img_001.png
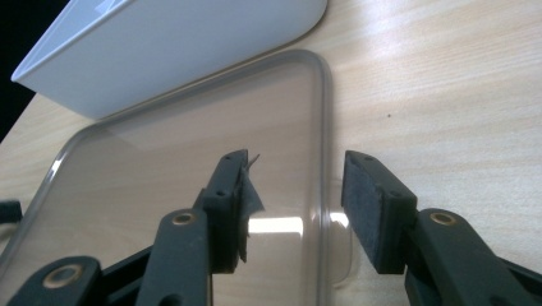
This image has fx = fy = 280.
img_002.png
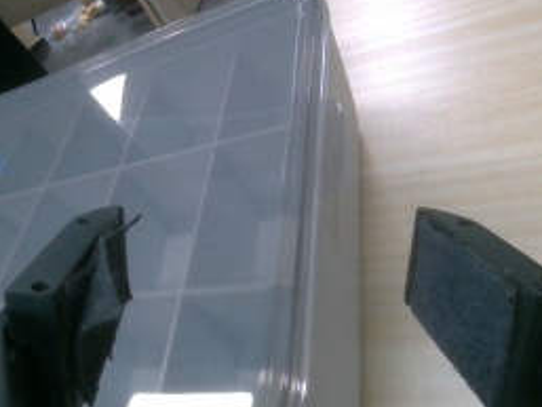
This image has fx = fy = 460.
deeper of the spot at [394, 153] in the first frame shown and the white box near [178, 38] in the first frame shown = the white box near [178, 38] in the first frame shown
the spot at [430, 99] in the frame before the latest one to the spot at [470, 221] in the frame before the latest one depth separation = 3.0 centimeters
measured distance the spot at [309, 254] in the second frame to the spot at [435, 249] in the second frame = 5.8 centimeters
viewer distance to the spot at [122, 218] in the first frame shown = 21.9 centimeters
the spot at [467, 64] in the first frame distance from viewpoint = 13.0 centimeters
